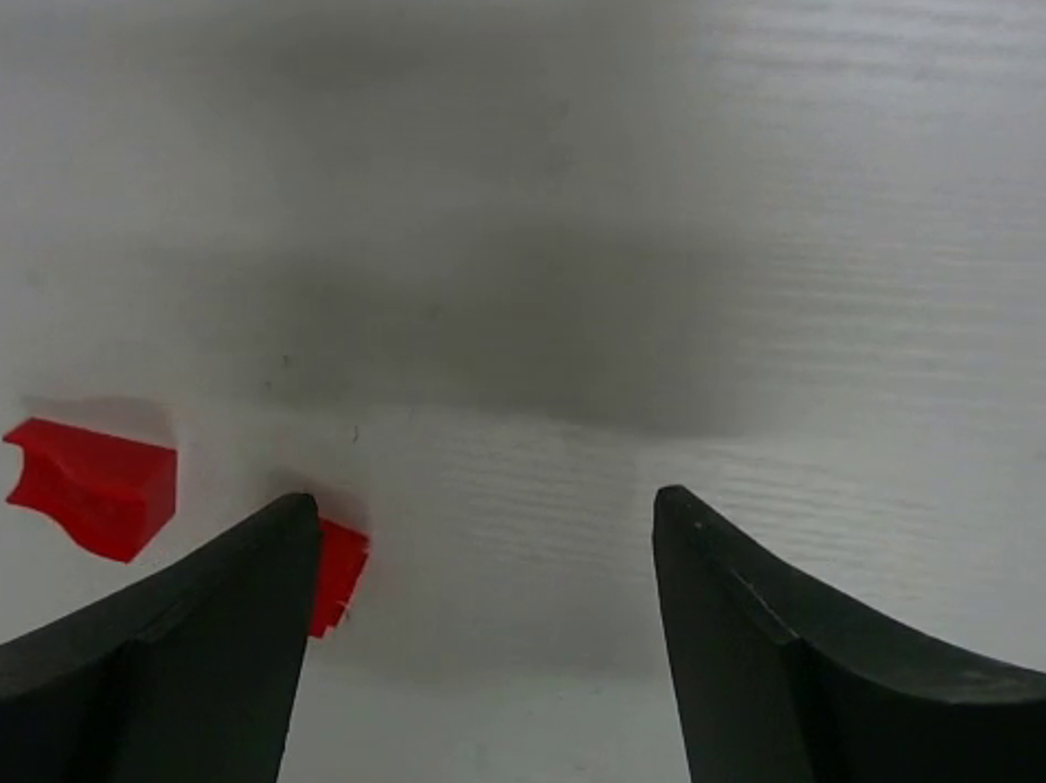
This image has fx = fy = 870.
need width of the small red plastic brick seen at (99, 483)
[inches]
=> 0.9 in
how long is the small red plastic brick seen at (99, 483) actually, not in the image
[inches]
=> 1.2 in
